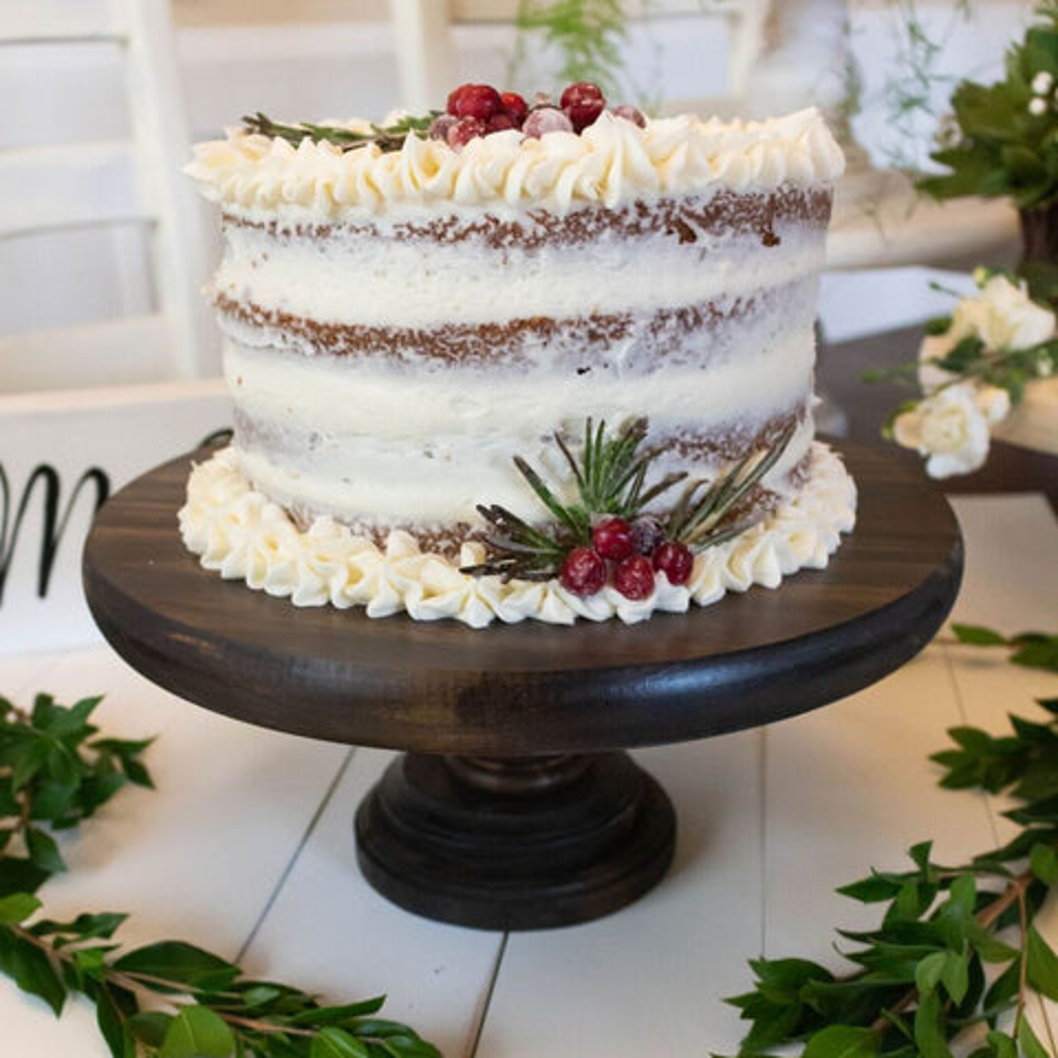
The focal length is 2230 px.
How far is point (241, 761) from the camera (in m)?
1.009
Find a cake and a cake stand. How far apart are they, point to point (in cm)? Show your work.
Cake: at (519, 358), depth ≈ 77.6 cm
Cake stand: at (521, 695), depth ≈ 72.7 cm
Offset in the image plane ≈ 11.4 cm
Depth offset = 77.6 − 72.7 = 4.9 cm
Distance = √(offset in the image plane² + depth offset²) = √(11.4² + 4.9²) = 12.4 cm
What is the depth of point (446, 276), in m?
0.770
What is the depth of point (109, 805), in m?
0.965
